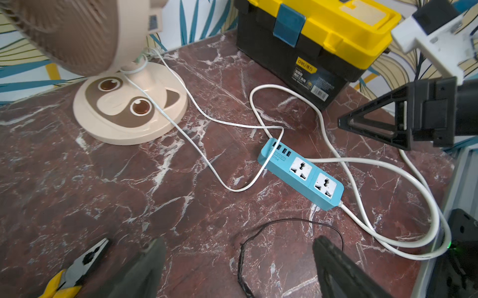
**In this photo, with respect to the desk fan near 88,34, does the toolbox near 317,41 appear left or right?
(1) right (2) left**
(1)

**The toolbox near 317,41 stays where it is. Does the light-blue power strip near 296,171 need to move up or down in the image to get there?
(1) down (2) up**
(2)

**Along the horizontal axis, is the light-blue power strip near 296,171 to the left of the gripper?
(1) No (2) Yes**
(1)

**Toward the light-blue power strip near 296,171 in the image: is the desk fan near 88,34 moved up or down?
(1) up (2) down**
(2)

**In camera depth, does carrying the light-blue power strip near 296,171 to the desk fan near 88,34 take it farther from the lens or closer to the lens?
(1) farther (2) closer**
(2)

